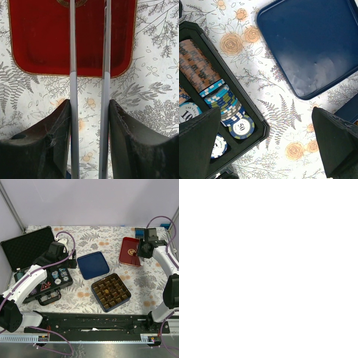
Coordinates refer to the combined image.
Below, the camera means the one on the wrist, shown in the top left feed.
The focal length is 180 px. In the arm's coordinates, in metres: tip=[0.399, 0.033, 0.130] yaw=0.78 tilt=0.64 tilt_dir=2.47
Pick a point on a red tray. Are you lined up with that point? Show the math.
Red tray: at (37, 29)
Spot straight below the gripper: (97, 75)
Offset right in the image ≈ -0.088 m
Offset up in the image ≈ 0.066 m
Image right, in the arm's axes = (cos(yaw), sin(yaw)) = (cos(0.78), sin(0.78)) = (0.711, 0.703)
Image up, in the arm's axes = (-sin(yaw), cos(yaw)) = (-0.703, 0.711)
Move = offset right × image right + offset up × image up = -0.088 × (0.711, 0.703) + 0.066 × (-0.703, 0.711) = (-0.109, -0.015) m
New position = tip + move = (0.399, 0.033) + (-0.109, -0.015) = (0.290, 0.018) m
Length of the move = √((-0.109)² + (-0.015)²) = 0.110 m
Lined up (within 0.02 m)? 0.110 ≥ 0.02, so no
